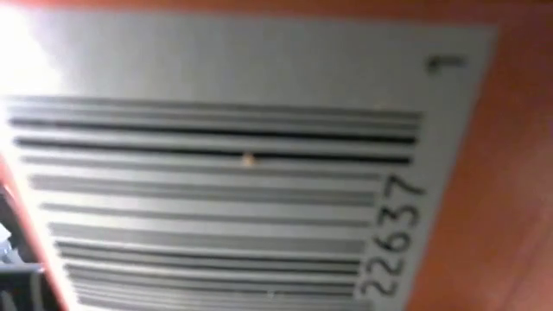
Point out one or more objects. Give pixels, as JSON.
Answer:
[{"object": "barcode panel", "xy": [242, 173]}]

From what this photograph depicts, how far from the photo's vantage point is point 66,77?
17 mm

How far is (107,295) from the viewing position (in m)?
0.035

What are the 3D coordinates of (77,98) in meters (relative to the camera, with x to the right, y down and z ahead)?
(-0.013, -0.004, 0.018)

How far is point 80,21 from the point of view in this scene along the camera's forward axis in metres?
0.016

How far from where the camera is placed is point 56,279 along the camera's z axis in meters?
0.035

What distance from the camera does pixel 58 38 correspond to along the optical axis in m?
0.016

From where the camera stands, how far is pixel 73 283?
0.115ft

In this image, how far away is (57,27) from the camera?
1.6 cm

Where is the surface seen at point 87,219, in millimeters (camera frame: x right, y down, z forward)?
(-14, 5, 22)

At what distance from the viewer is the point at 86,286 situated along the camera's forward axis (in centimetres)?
3.5
